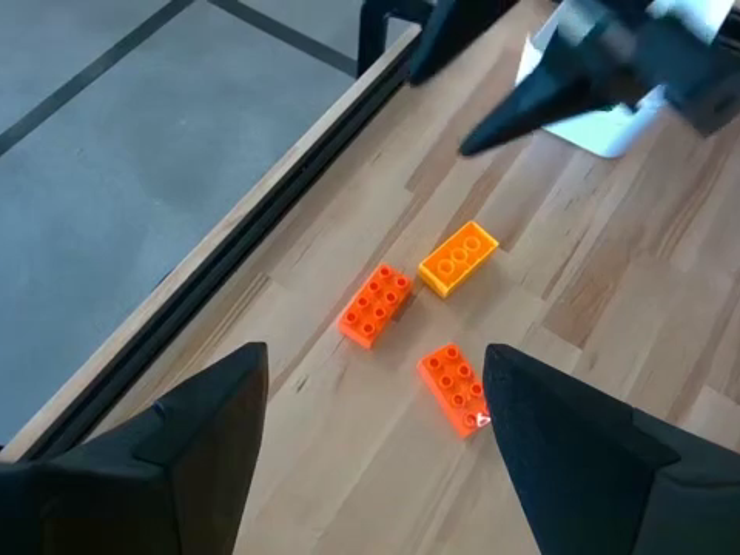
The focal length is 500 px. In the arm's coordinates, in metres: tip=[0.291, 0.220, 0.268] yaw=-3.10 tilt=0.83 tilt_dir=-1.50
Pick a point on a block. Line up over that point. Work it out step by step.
Block: pixel (467, 247)
Going straight down, the gripper lands at: (366, 488)
Offset right in the image ≈ 0.088 m
Offset up in the image ≈ 0.185 m
Image right, in the arm's axes = (cos(yaw), sin(yaw)) = (cos(-3.10), sin(-3.10)) = (-0.999, -0.042)
Image up, in the arm's axes = (-sin(yaw), cos(yaw)) = (0.042, -0.999)
Move = offset right × image right + offset up × image up = 0.088 × (-0.999, -0.042) + 0.185 × (0.042, -0.999) = (-0.080, -0.189) m
Target = tip + move = (0.291, 0.220) + (-0.080, -0.189) = (0.211, 0.031) m
Length of the move = √((-0.080)² + (-0.189)²) = 0.205 m
Lined up before moving (within 0.02 m)? 0.205 ≥ 0.02, so no
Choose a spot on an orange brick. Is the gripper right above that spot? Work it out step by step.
Orange brick: pixel (454, 384)
Going straight down, the gripper lands at: (366, 488)
Offset right in the image ≈ 0.066 m
Offset up in the image ≈ 0.070 m
Image right, in the arm's axes = (cos(yaw), sin(yaw)) = (cos(-3.10), sin(-3.10)) = (-0.999, -0.042)
Image up, in the arm's axes = (-sin(yaw), cos(yaw)) = (0.042, -0.999)
Move = offset right × image right + offset up × image up = 0.066 × (-0.999, -0.042) + 0.070 × (0.042, -0.999) = (-0.063, -0.073) m
Target = tip + move = (0.291, 0.220) + (-0.063, -0.073) = (0.228, 0.147) m
Length of the move = √((-0.063)² + (-0.073)²) = 0.096 m
Lined up (within 0.02 m)? 0.096 ≥ 0.02, so no
